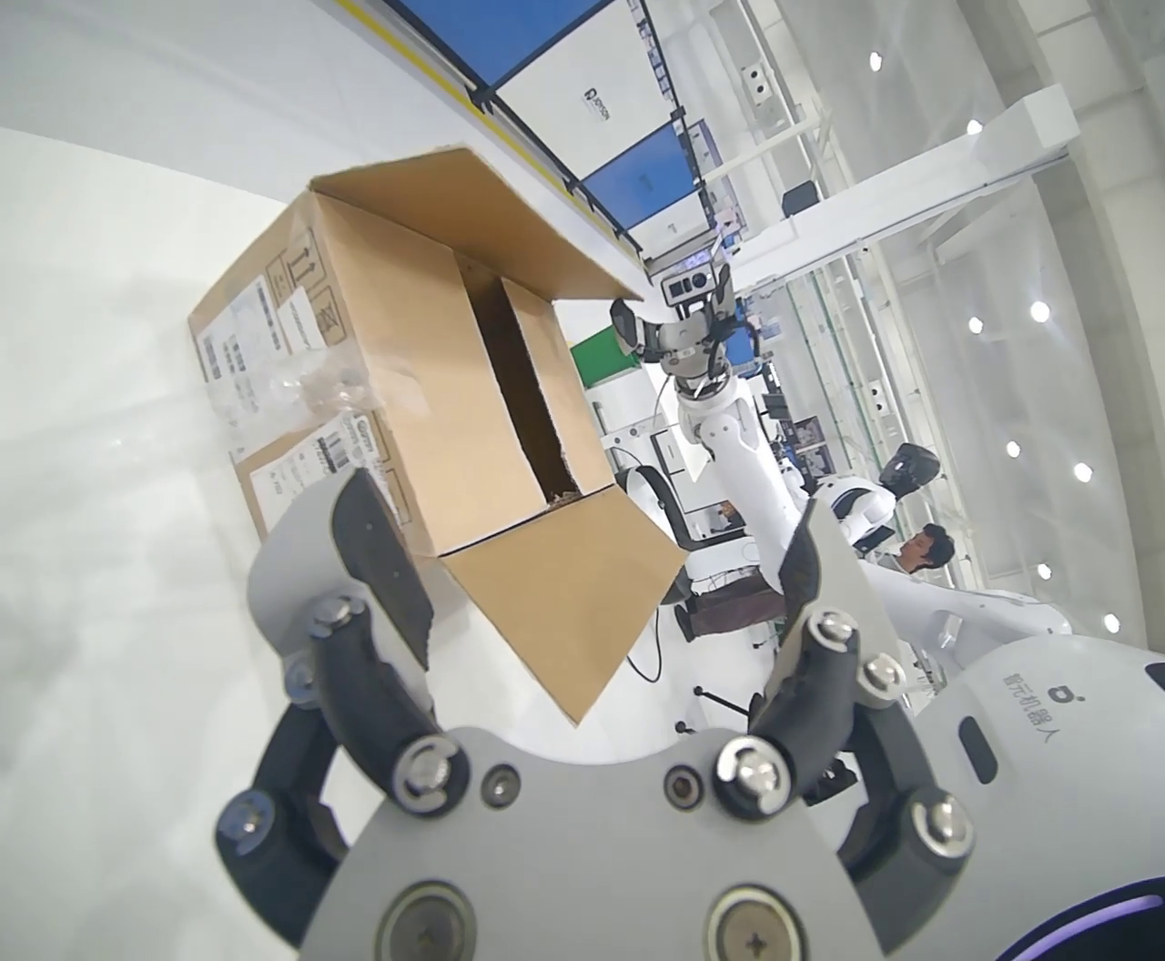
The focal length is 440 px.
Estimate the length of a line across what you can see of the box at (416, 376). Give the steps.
Real size ≈ 45.7 cm
Edges: (238, 259), (681, 551)
Size in pixels = √((681 - 238)² + (551 - 259)²) = 531 px
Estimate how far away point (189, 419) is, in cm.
29.6
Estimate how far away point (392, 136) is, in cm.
170.9
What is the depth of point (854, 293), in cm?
534.7
